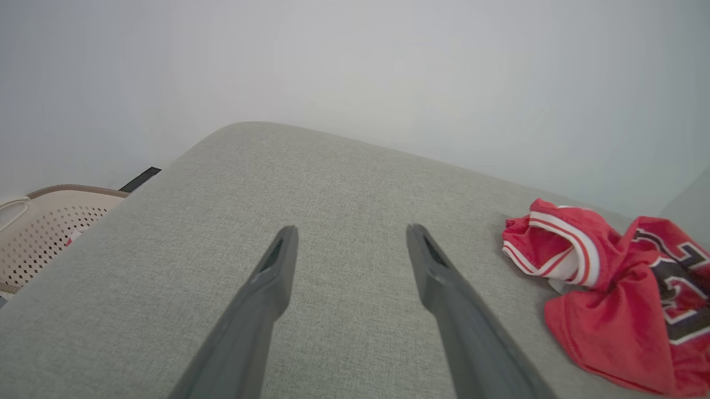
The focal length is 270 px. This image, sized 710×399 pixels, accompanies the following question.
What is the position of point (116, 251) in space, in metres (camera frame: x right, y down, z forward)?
(-0.214, 0.052, 0.239)

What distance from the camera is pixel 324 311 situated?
21.9 cm

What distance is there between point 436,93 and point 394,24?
0.152 m

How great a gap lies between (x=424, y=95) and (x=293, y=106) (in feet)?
0.922

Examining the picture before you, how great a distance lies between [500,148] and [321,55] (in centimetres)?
43.2

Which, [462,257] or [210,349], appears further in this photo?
[462,257]

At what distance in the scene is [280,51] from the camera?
0.540 meters

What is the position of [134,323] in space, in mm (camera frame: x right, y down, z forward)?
(-160, 95, 193)

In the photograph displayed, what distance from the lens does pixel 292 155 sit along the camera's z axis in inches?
15.58

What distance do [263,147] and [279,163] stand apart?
0.053 meters

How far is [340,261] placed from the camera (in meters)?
0.256

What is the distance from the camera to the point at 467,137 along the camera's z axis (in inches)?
23.47

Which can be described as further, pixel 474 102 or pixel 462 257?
pixel 474 102

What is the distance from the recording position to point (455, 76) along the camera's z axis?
52.4 centimetres

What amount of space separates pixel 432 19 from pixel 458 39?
0.058 meters

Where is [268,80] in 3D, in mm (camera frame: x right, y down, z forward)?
(-180, -242, 579)

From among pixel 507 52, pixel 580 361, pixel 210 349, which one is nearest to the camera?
pixel 210 349

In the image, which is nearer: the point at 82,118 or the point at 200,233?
the point at 200,233

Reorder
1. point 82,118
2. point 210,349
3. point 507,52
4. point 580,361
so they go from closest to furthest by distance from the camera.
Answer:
point 210,349
point 580,361
point 507,52
point 82,118

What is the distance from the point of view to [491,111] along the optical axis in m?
0.556

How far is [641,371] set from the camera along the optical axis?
19.4cm

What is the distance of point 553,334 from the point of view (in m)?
0.231

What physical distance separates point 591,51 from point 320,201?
55.7 centimetres
